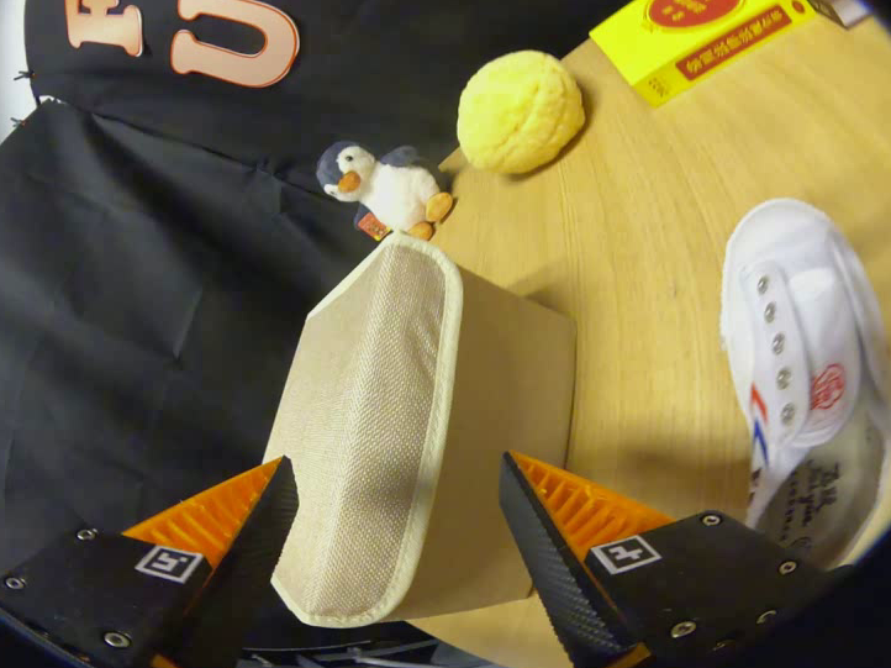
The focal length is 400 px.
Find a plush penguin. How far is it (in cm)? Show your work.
Location: (388, 180)
Edge pixels: (317, 176), (453, 199)
Apparent size = sqrt((453 - 317)^2 + (199 - 176)^2) = 138 px
True size ≈ 21.6 cm
Distance = focal length * true size / apparent size = 400 * 21.6 / 138 = 62.6 cm
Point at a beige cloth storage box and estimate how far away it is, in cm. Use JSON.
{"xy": [432, 363], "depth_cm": 21.6}
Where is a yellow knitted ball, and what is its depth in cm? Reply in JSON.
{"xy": [520, 106], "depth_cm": 36.5}
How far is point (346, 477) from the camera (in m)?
0.177
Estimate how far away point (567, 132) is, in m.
0.377
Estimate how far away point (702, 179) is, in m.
0.237
